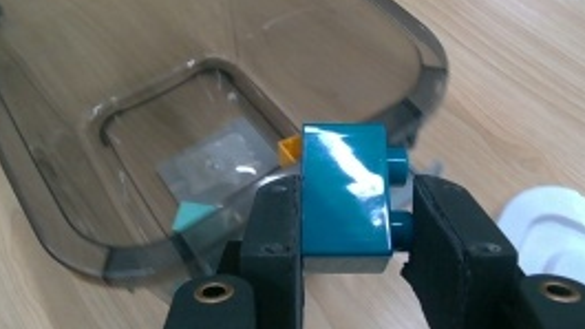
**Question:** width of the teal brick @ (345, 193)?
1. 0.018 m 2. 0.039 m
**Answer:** 1

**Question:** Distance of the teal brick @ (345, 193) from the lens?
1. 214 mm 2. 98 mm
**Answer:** 2

